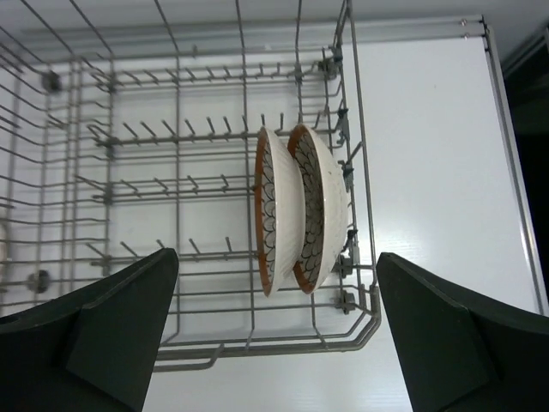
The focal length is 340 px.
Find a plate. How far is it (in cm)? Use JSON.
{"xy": [279, 195], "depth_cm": 32.2}
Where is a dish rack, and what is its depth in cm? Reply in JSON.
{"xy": [130, 124], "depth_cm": 55.9}
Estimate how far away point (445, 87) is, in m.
0.587
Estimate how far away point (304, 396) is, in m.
0.498
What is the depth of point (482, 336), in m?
0.072
